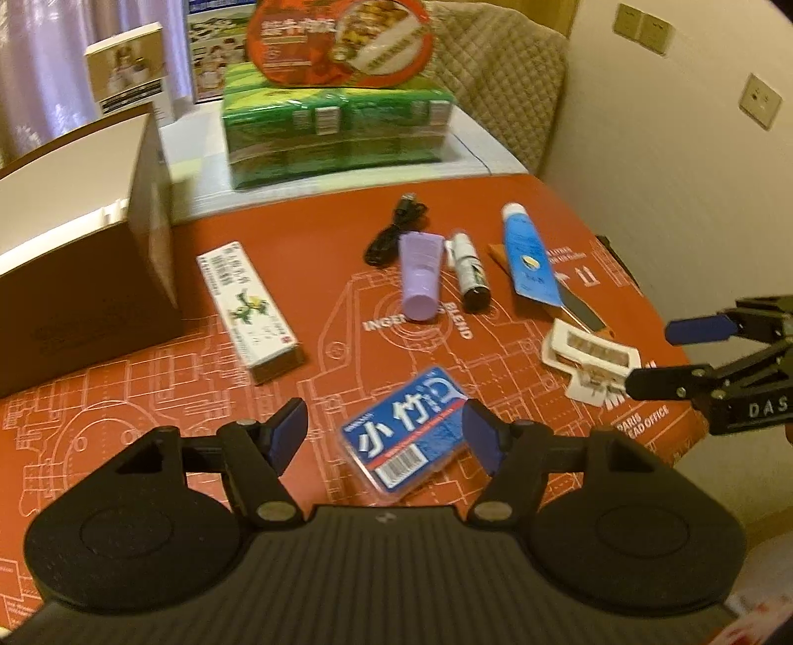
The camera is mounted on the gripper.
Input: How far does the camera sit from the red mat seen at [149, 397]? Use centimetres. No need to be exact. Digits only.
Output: 23
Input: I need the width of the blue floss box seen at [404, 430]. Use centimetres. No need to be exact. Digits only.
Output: 5
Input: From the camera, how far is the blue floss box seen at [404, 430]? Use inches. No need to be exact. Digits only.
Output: 8
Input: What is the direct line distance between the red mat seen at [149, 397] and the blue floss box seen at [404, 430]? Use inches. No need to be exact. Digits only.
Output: 7
